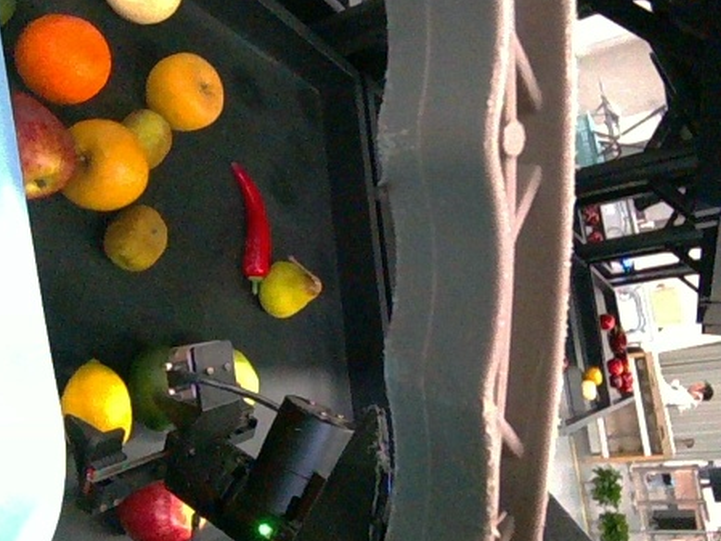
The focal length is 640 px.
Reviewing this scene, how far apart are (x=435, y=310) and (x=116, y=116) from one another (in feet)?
2.155

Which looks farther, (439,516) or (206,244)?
(206,244)

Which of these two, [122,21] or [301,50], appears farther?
[301,50]

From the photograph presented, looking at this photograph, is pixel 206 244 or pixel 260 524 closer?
pixel 260 524

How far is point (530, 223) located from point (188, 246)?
67.3 centimetres

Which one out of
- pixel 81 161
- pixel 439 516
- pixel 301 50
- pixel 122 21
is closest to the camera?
pixel 439 516

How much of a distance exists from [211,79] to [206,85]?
0.048 ft

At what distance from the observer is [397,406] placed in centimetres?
6.5

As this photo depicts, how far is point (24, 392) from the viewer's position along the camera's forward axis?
0.240 m

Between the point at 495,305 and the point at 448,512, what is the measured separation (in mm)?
20

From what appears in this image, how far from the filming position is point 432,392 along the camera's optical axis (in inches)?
2.46

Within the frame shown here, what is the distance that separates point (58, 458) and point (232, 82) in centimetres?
67.4

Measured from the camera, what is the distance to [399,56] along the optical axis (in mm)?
65

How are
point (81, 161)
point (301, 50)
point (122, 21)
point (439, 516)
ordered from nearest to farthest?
point (439, 516) → point (81, 161) → point (122, 21) → point (301, 50)

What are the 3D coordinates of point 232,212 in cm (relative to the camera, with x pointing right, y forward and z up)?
(-15.6, 78.3, 7.0)

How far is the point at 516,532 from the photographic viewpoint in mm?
65

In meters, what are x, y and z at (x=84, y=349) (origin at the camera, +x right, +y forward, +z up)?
(-0.244, 0.563, -0.070)

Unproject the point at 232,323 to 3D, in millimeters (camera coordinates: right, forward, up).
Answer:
(-149, 744, -62)

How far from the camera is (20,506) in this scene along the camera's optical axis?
0.754ft

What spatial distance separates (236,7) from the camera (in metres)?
0.820

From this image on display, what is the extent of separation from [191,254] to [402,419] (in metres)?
0.673

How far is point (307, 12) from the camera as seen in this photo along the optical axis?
101.9 cm

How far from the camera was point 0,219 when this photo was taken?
0.226 metres
